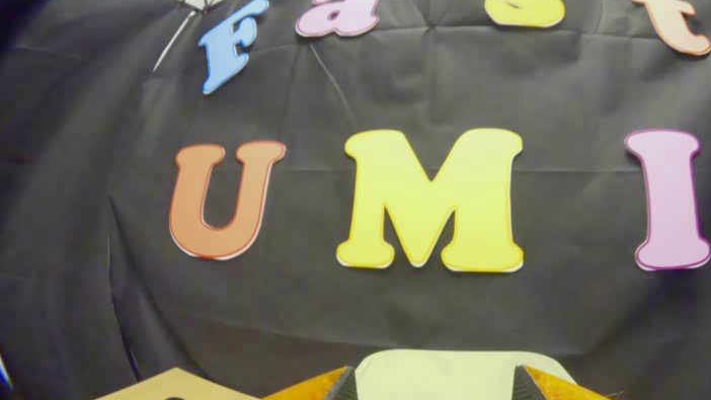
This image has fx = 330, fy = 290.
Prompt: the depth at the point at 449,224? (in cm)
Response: 55.5 cm.

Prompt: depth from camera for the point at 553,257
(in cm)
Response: 46.5 cm.

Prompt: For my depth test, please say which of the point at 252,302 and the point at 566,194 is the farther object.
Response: The point at 252,302.

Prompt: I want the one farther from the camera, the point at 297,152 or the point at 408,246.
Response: The point at 297,152.

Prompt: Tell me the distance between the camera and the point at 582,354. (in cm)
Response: 39.9 cm.

